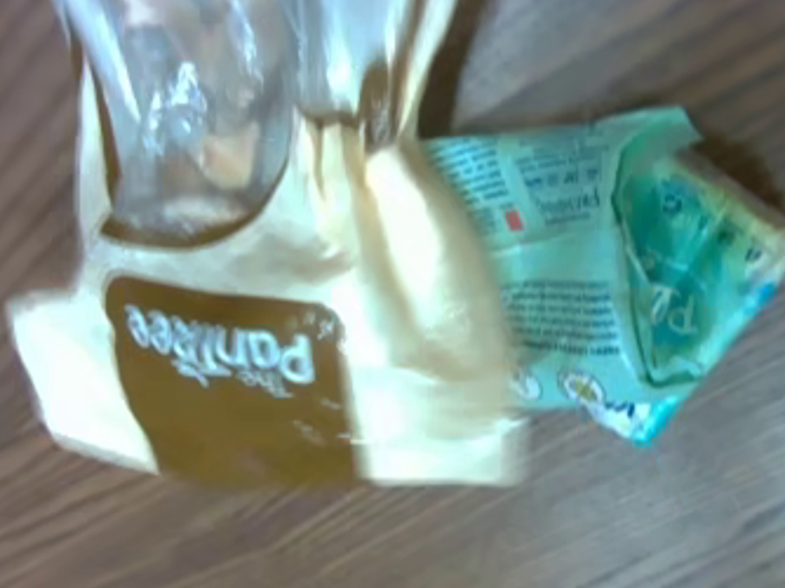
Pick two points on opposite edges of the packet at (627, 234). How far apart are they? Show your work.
True size ≈ 7.6 cm
Edge pixels: (588, 126), (687, 395)
Size in the image = √((687 − 588)² + (395 − 126)²) = 287 px
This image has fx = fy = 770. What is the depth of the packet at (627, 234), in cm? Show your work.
Distance = focal length × true size / size in the image = 770 × 7.6 / 287 = 20.4 cm
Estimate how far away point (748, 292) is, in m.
0.193
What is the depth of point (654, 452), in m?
0.259
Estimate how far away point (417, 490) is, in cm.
28.2
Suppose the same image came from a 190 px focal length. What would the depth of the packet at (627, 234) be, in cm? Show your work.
Distance = focal length × true size / size in the image = 190 × 7.6 / 287 = 5.0 cm
